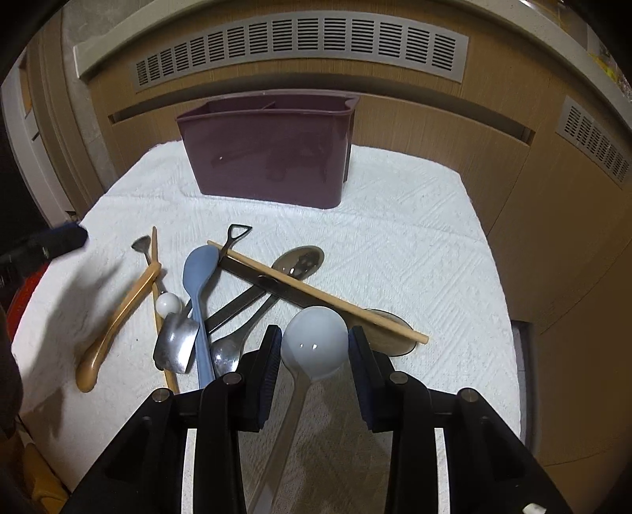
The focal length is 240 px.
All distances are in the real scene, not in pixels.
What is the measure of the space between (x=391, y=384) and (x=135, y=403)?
0.18 metres

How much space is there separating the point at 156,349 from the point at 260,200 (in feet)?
0.61

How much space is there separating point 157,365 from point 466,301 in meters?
0.25

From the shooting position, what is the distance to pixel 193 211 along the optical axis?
9.79 inches

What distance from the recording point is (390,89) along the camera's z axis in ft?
0.88

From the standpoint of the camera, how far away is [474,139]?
0.28 m

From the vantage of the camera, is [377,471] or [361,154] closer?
[377,471]

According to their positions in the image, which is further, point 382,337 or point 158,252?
point 158,252

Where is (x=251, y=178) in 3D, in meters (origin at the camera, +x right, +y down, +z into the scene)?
(-0.066, -0.094, 0.237)

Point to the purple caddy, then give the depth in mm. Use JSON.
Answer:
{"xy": [269, 158], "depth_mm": 213}

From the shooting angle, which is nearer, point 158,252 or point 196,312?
point 196,312

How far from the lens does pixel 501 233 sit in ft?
1.28

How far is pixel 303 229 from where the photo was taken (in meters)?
0.23

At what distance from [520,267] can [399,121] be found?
450 millimetres

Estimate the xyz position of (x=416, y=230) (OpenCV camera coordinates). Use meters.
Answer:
(0.102, -0.038, 0.228)

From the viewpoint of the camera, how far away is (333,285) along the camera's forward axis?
191 mm

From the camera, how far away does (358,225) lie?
0.756 feet

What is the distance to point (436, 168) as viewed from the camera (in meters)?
0.31
